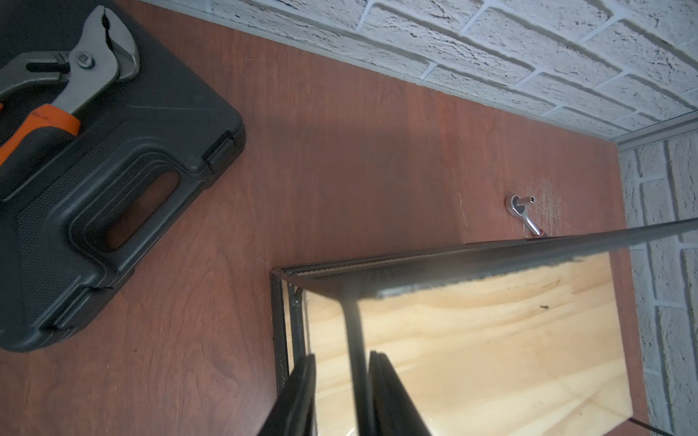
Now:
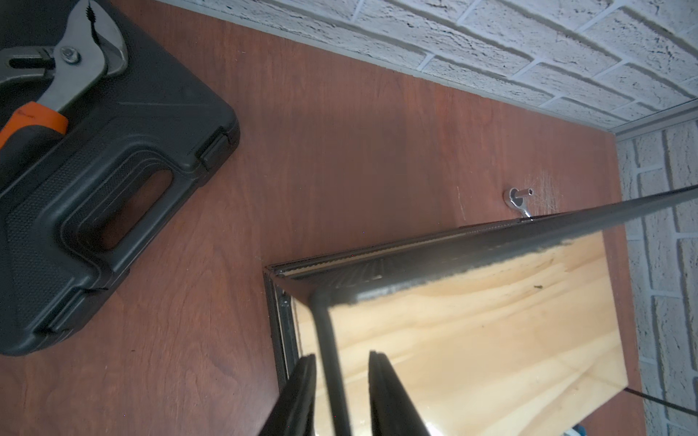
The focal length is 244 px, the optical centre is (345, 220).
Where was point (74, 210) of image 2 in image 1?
[83, 209]
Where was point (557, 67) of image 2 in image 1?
[558, 77]
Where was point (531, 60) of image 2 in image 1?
[533, 70]
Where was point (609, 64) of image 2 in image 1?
[610, 75]
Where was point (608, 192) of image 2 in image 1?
[610, 201]
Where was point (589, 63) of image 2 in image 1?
[590, 74]
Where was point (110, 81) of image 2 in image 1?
[122, 86]
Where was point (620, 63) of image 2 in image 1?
[620, 74]
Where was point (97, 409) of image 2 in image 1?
[98, 409]
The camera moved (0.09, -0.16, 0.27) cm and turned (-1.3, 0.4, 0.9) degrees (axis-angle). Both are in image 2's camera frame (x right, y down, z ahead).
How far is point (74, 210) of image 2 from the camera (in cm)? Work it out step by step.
In image 1: (83, 209)
Lens distortion: small
Without the rotation = (83, 209) rotated by (1.3, -0.4, -0.9) degrees = (79, 208)
Disparity in x = 79 − 74 = 5 px, too small to triangulate
Depth by eye ≈ 18.1 cm
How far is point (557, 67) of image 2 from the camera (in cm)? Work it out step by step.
In image 1: (558, 77)
Lens distortion: small, but non-square pixels can throw off triangulation
Depth by eye ≈ 41.4 cm
